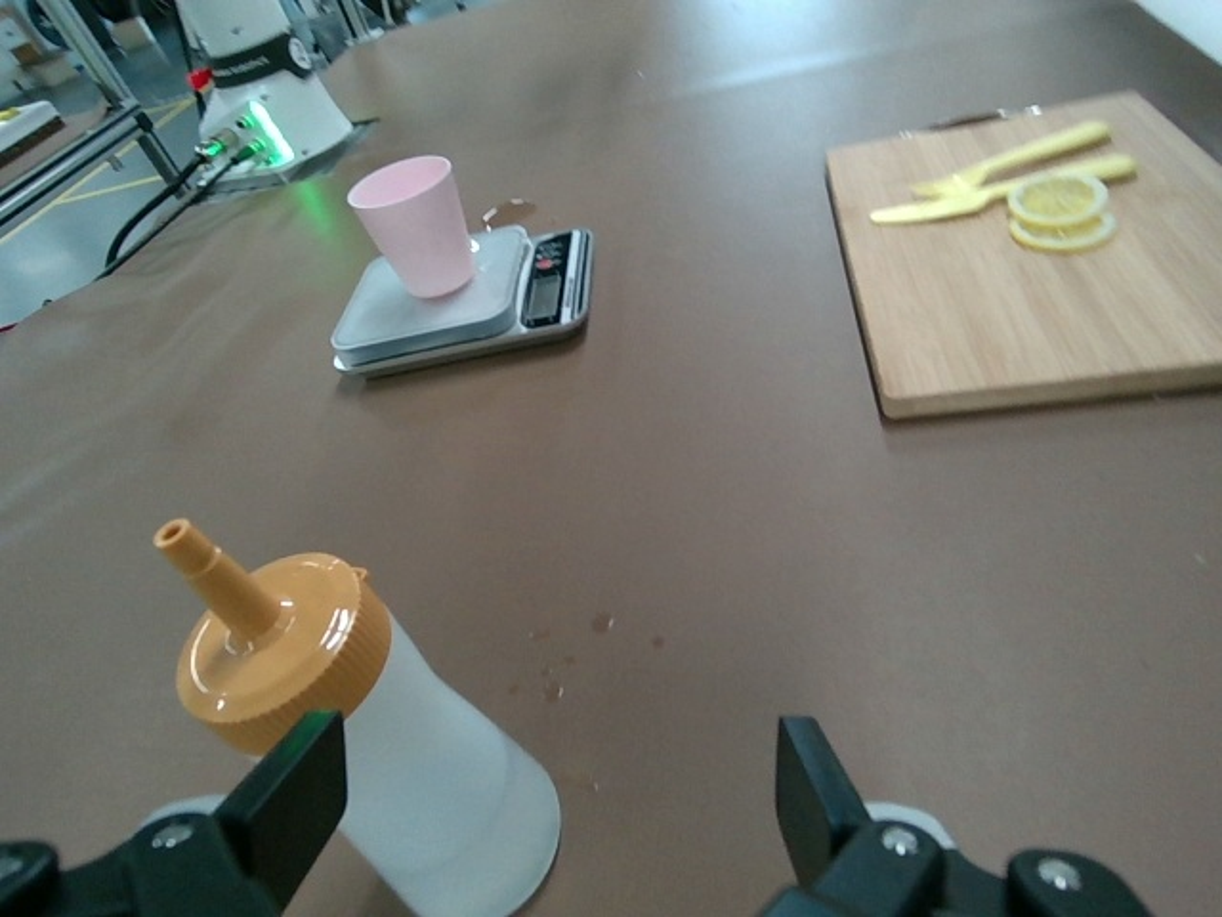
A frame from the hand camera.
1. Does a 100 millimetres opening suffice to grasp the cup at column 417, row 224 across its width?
yes
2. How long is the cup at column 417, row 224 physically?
Roughly 102 millimetres.
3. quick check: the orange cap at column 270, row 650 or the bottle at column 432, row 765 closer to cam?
The orange cap is nearer.
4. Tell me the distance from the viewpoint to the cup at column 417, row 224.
Estimated at 513 millimetres.
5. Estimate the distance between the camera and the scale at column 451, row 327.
535 millimetres.
